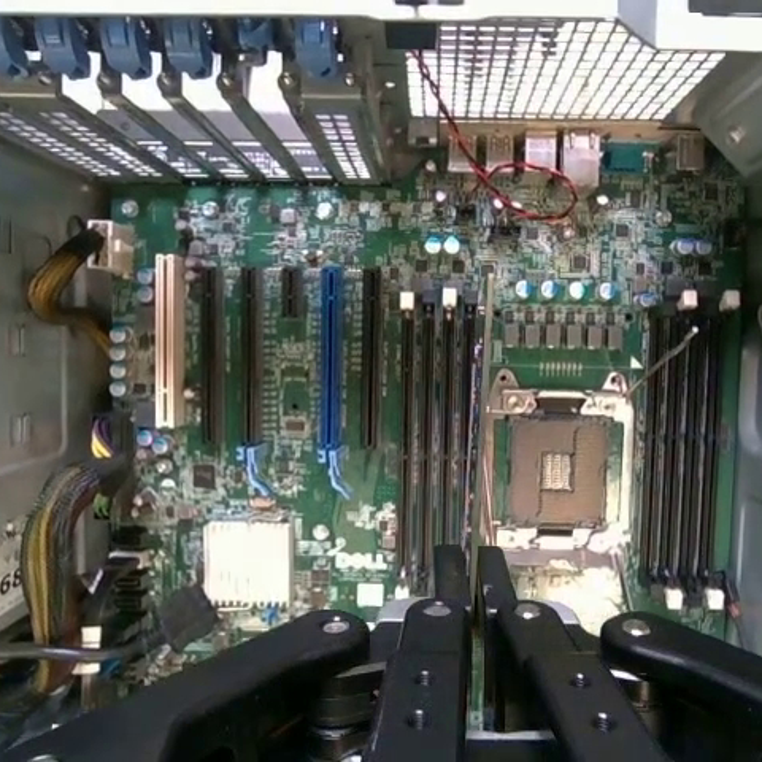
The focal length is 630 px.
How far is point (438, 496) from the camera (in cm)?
32.0
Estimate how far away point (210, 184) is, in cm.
31.7
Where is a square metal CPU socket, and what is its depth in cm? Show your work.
Position in the image: (556, 456)
Endpoints: (558, 419), (558, 526)
Apparent size = 526 - 419 = 107 px
Physical size ~ 5.5 cm
Depth = focal length * physical size / apparent size = 630 * 5.5 / 107 = 32.4 cm
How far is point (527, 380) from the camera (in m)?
0.318
